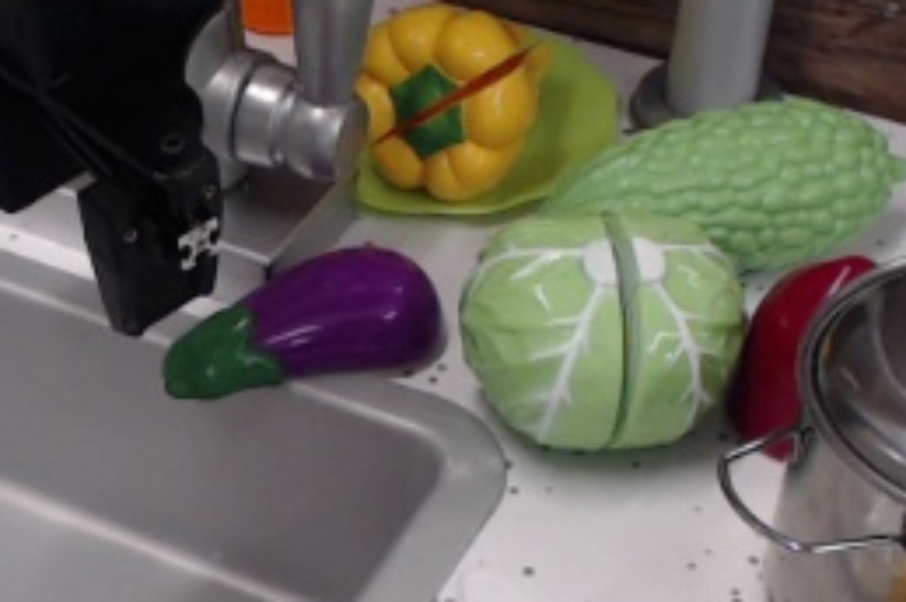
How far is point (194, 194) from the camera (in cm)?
44.4
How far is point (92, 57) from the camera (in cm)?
44.7
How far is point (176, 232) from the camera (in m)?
0.447
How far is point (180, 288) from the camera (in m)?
0.492
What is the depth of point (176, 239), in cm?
44.7
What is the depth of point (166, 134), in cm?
43.8
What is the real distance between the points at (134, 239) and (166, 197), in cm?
1.1
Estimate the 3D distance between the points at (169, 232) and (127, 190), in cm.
1.3
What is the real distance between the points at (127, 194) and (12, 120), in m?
0.069
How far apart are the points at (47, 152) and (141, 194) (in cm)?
7.9
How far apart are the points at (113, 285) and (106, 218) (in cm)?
2.6
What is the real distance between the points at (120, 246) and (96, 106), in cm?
3.0
